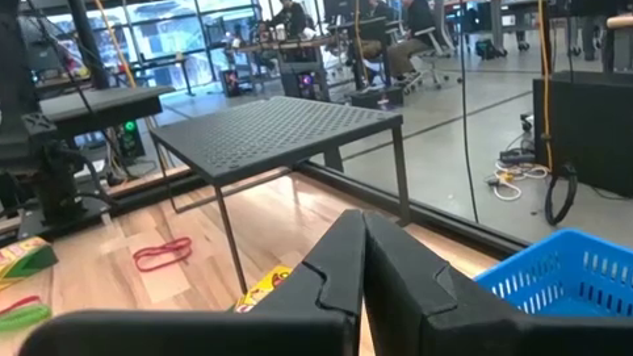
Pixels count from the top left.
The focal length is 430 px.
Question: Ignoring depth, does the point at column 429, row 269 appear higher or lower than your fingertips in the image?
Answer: Lower

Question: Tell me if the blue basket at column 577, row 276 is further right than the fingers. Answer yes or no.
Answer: Yes

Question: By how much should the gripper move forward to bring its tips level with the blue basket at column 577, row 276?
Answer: 18.7 cm

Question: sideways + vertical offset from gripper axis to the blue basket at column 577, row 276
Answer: 19.0 cm to the right, 15.5 cm down

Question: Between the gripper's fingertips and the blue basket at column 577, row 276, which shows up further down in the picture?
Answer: The blue basket at column 577, row 276

